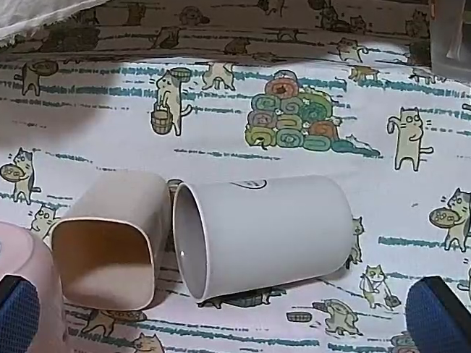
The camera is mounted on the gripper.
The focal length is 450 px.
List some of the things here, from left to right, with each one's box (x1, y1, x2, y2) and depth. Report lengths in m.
beige cup: [51, 171, 171, 310], 0.323 m
cartoon figure sticker: [150, 67, 193, 137], 0.364 m
white cup: [173, 176, 354, 302], 0.267 m

